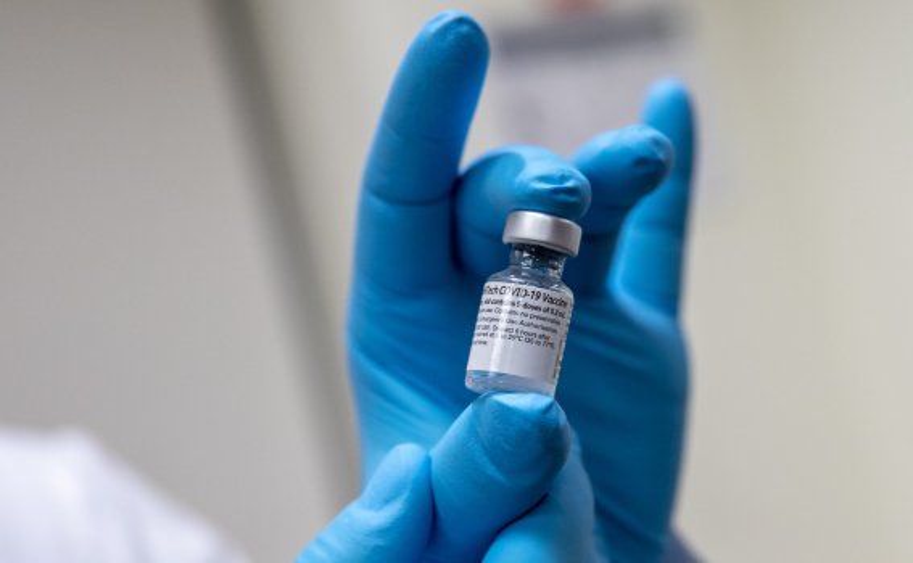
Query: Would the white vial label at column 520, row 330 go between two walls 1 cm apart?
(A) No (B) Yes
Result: (A) No
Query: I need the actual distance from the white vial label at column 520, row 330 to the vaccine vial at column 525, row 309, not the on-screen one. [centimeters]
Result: 0.4 cm
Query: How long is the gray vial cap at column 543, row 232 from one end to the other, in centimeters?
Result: 1.3 cm
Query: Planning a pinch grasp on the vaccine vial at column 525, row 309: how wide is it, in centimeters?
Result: 1.6 cm
